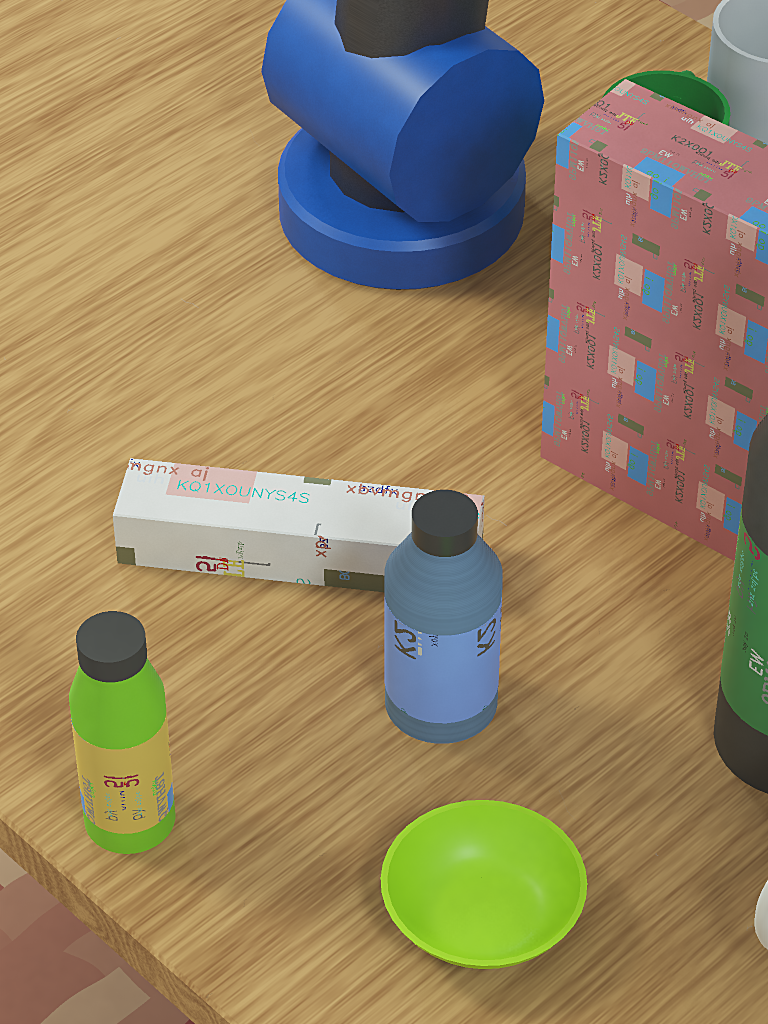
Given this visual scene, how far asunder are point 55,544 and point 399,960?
310mm

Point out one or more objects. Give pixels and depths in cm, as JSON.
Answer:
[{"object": "box", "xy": [262, 524], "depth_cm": 138.3}, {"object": "bottle", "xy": [121, 736], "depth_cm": 122.6}]

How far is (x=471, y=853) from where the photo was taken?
1.275 meters

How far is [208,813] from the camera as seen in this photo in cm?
130.1

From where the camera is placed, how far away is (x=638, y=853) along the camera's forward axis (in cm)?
128.4

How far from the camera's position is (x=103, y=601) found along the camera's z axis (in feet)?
4.579

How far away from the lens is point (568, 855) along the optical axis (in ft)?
4.116

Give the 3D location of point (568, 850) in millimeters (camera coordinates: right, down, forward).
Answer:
(83, 152, 1255)

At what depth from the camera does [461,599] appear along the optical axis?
4.153 feet

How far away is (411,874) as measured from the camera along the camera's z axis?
1.261 metres

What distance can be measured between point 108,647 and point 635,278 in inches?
12.66

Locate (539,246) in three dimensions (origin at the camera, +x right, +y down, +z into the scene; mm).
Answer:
(88, -150, 1588)

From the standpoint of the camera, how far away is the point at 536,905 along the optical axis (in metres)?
1.258

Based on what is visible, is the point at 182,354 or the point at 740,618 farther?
the point at 182,354

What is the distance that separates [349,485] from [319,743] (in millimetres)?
143

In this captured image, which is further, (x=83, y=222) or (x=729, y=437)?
(x=83, y=222)

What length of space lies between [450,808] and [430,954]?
0.078 meters

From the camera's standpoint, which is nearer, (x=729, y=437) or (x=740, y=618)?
(x=740, y=618)
